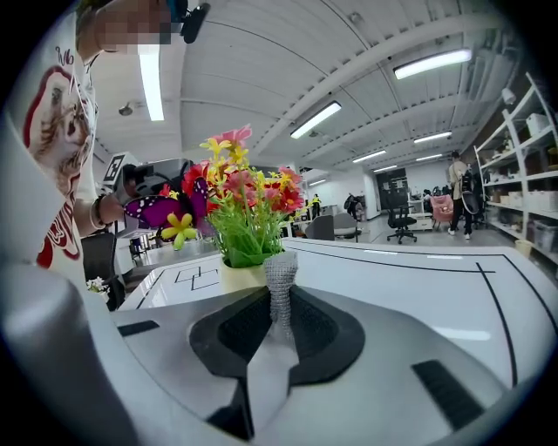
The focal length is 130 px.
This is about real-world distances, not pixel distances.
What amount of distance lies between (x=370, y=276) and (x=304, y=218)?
13.365 ft

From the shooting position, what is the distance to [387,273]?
18.8 centimetres

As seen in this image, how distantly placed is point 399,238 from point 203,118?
14.975ft

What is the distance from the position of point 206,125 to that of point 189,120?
0.368 m

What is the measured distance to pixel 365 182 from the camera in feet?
15.403

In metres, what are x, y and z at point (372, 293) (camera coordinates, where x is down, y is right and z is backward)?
(0.102, 0.130, -0.152)

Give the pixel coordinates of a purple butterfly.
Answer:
[161, 209]

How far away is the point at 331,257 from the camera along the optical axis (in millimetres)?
322

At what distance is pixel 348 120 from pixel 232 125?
2725mm

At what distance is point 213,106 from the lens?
5.571 feet

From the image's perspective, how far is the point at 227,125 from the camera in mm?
2299

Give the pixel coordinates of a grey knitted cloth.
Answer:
[281, 276]

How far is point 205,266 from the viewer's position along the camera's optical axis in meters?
0.375

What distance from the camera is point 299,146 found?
379.0 centimetres

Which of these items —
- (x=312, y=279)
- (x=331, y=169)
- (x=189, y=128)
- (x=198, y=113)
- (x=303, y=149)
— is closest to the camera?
(x=312, y=279)

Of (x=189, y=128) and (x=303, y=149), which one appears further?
(x=303, y=149)

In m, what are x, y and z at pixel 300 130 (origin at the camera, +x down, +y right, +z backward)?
(-1.875, 0.387, -2.363)

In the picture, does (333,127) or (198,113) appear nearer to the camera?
(198,113)

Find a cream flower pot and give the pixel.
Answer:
[242,276]

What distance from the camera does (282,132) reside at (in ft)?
9.628
